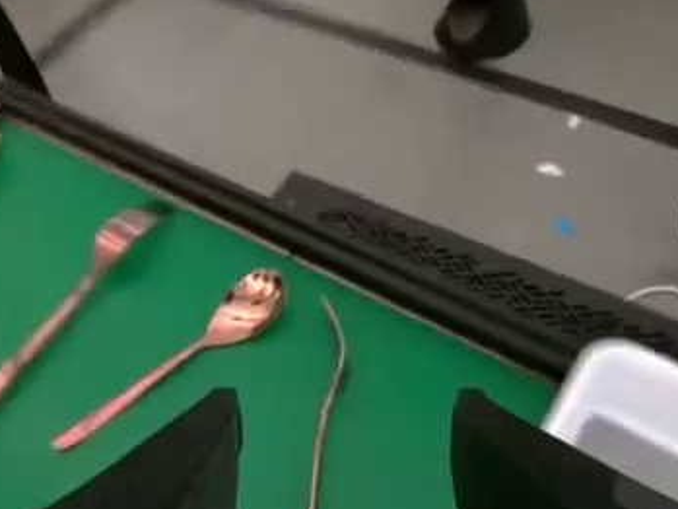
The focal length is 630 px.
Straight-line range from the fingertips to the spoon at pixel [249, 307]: 10 in.
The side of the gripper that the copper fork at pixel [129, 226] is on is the left.
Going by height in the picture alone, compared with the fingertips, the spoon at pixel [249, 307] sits higher.
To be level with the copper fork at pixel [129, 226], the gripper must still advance 12 in.
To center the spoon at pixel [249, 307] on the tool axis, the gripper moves 1 in to the left and 3 in down.
